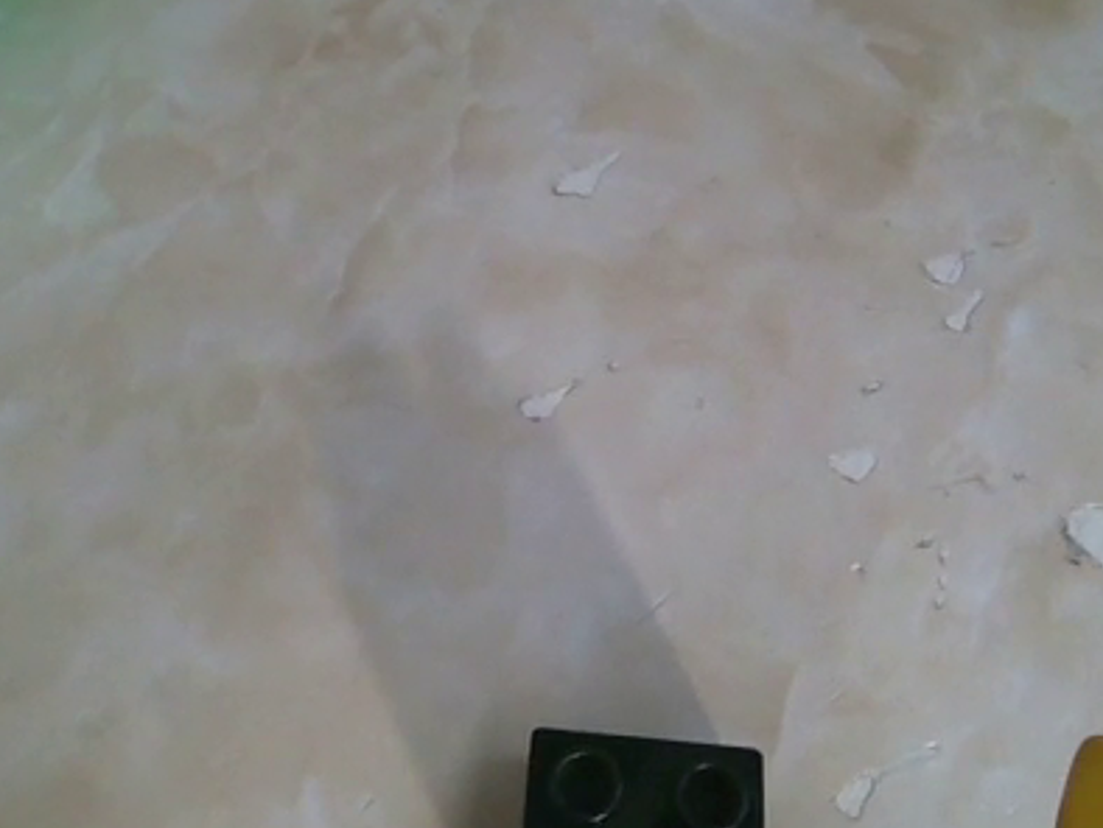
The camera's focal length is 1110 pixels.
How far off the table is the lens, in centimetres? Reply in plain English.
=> The camera is at 17.2 centimetres.
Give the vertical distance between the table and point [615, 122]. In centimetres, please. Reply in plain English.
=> It's 0.0 centimetres up.
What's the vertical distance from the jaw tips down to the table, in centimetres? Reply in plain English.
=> The tips are 7.4 centimetres up.
